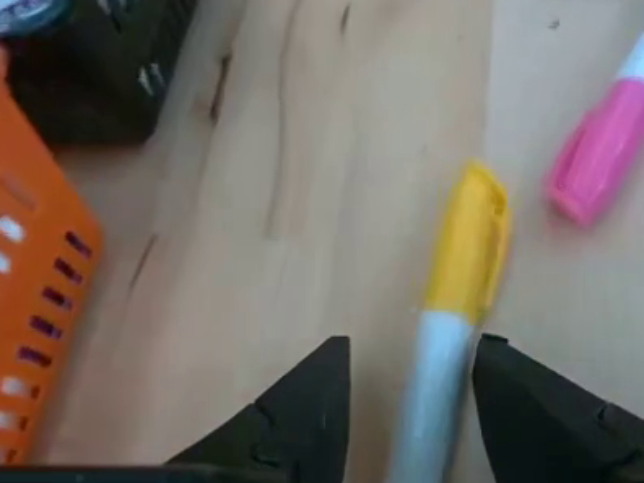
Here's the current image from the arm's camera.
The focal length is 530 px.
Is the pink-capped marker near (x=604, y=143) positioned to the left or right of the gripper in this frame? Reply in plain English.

My answer: right.

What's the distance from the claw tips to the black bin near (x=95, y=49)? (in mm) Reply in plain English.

My estimate: 103 mm.

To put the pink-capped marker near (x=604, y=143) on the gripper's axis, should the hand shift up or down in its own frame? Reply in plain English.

Shift up.

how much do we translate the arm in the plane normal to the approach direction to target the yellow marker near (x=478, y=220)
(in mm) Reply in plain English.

15 mm right and 26 mm up.

